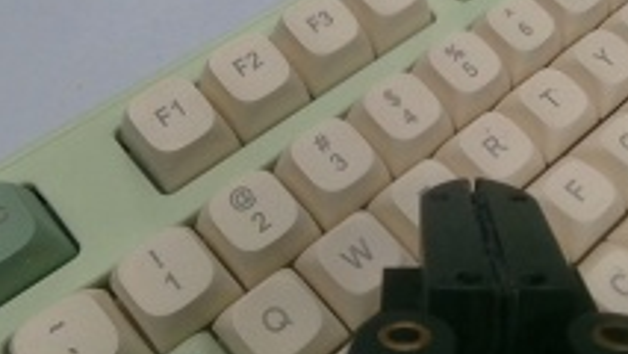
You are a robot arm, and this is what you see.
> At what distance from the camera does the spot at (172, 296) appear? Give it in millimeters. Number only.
115
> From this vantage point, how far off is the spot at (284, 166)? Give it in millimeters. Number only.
129
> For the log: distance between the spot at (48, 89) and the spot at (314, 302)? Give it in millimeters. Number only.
114
